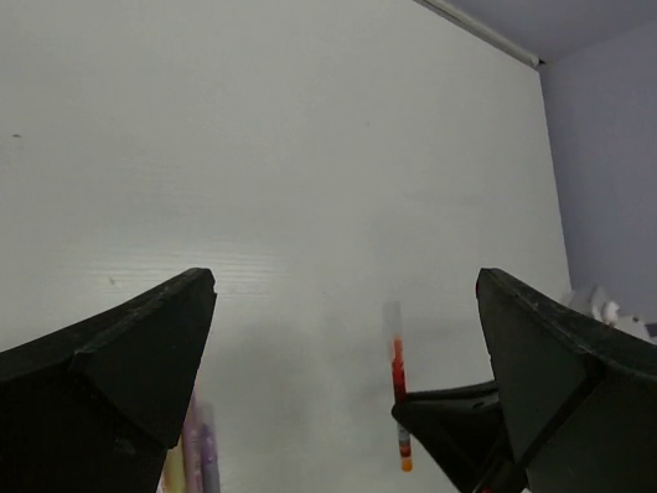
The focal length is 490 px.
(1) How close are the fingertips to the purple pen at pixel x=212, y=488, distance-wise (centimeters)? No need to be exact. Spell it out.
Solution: Twenty-eight centimetres.
